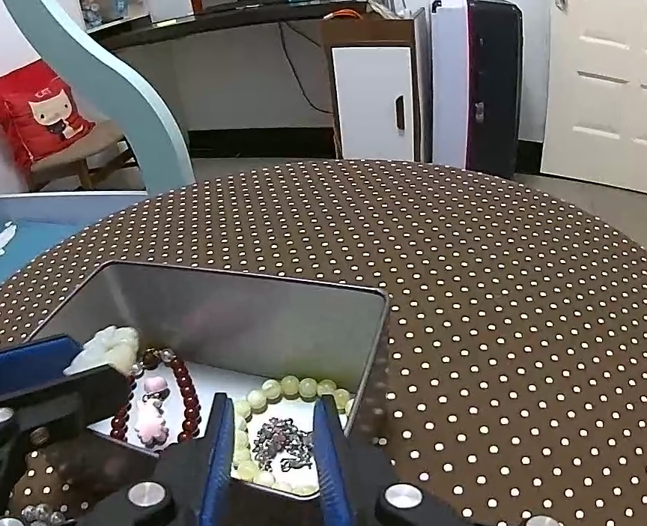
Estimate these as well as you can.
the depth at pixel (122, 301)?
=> 21.8 centimetres
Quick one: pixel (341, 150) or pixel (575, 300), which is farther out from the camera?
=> pixel (341, 150)
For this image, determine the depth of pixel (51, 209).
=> 96.6 centimetres
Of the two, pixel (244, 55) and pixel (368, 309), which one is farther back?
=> pixel (244, 55)
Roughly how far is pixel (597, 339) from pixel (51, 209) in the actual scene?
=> 110.4 centimetres
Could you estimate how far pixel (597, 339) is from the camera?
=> 23.6 centimetres
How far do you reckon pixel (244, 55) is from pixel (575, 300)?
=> 219.6 centimetres
